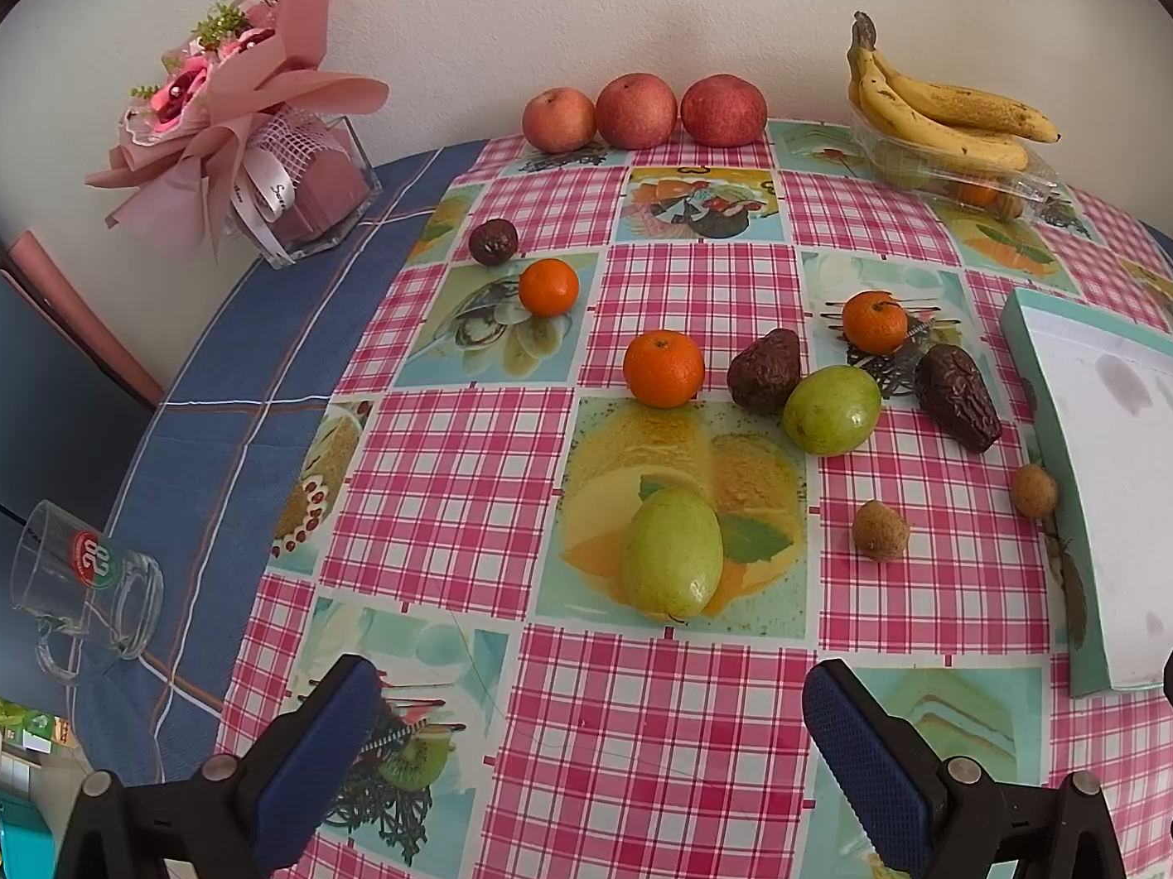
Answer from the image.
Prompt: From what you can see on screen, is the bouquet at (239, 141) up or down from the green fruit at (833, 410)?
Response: up

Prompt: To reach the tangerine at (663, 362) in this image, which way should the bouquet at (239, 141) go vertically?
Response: down

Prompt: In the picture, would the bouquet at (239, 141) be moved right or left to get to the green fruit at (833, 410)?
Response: right

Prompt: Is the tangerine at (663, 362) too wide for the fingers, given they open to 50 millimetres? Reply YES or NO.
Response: NO

